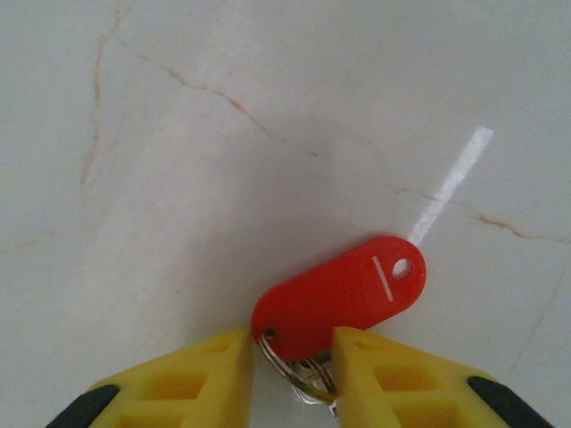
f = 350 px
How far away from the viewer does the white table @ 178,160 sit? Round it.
9 centimetres.
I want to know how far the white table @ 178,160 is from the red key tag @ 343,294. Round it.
5 centimetres.
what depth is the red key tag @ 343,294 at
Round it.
9 centimetres.
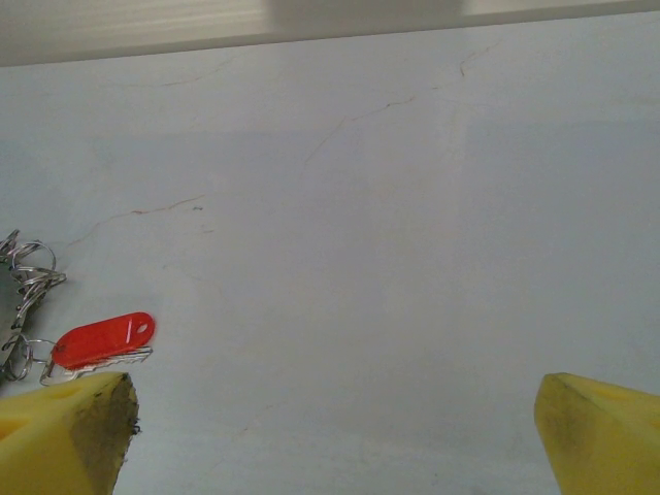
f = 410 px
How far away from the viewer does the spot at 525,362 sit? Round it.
16 centimetres.
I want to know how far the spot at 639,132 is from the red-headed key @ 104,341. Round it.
32 centimetres.
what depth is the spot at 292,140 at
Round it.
28 centimetres.
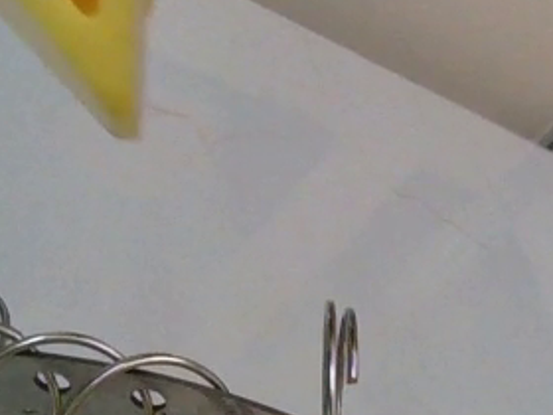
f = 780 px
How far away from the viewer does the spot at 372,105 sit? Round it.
62 centimetres.
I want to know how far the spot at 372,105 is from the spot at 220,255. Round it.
27 centimetres.
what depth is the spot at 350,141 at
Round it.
56 centimetres.
